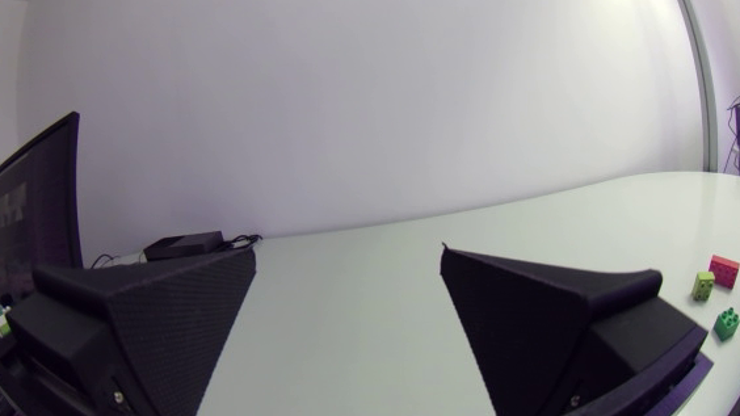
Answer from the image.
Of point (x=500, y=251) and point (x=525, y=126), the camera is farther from point (x=525, y=126).
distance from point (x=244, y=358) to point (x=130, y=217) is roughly 89 cm
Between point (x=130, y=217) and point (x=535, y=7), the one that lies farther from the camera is point (x=130, y=217).
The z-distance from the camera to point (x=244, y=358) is 33 cm.
